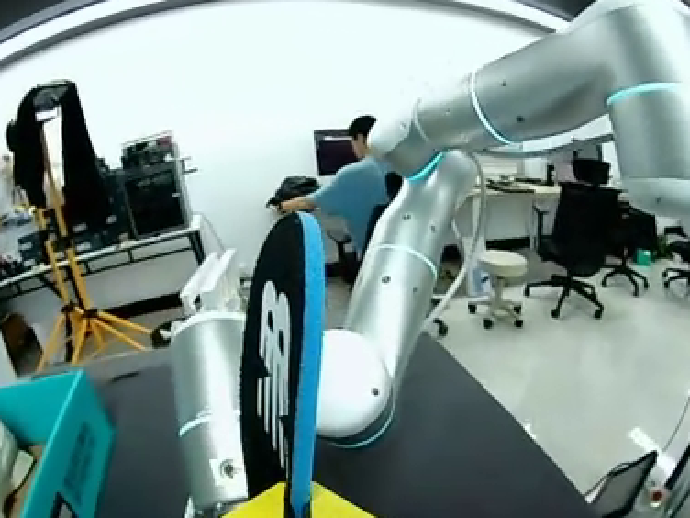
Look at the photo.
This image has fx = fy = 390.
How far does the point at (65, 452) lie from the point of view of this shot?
The point at (65, 452) has a depth from the camera of 0.36 metres.
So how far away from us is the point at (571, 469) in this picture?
Relative to the camera, the point at (571, 469) sits at a depth of 1.20 metres.
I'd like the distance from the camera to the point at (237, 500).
From where the picture was taken, the point at (237, 500) is about 0.25 metres away.
